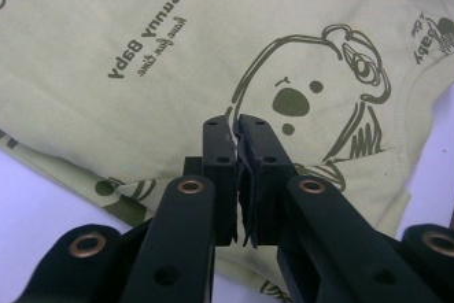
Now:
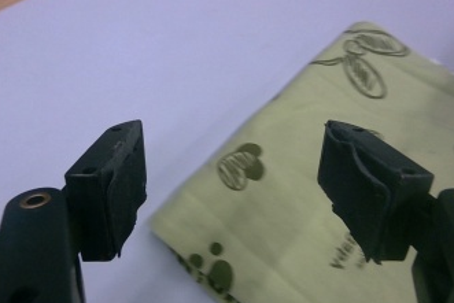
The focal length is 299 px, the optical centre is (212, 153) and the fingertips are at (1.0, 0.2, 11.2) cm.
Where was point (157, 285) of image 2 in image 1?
out of view
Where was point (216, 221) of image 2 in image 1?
out of view
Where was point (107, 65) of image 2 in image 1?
out of view
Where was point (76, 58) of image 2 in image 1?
out of view
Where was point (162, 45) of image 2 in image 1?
out of view
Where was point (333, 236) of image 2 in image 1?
[115, 47]
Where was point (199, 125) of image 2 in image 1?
out of view
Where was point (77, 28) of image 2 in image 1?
out of view
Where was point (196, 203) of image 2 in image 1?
out of view
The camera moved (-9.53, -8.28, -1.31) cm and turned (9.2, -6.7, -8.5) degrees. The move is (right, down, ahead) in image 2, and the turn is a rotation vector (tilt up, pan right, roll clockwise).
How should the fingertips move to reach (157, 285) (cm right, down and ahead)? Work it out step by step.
Match in image 1: out of view, so can't triangulate
Depth: about 16.1 cm
Right of the camera = (x - centre x) * depth / focal length = (157 - 212) * 16.1 / 299 = -3.0 cm
Down from the camera = (y - centre y) * depth / focal length = (285 - 153) * 16.1 / 299 = 7.1 cm
Offset = (right, down, depth) - fingertips = (-3.0, 7.1, 16.1) - (1.0, 0.2, 11.2) = (-4.0, 6.9, 4.9) cm
If I closed now, would that point be between the fingertips? no
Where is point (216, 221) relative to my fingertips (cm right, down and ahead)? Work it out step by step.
Match in image 1: out of view, so can't triangulate
Depth: about 17.5 cm
Right of the camera = (x - centre x) * depth / focal length = (216 - 212) * 17.5 / 299 = 0.2 cm
Down from the camera = (y - centre y) * depth / focal length = (221 - 153) * 17.5 / 299 = 4.0 cm
Offset = (right, down, depth) - fingertips = (0.2, 4.0, 17.5) - (1.0, 0.2, 11.2) = (-0.8, 3.8, 6.3) cm
If I closed now, would that point be between the fingertips? no
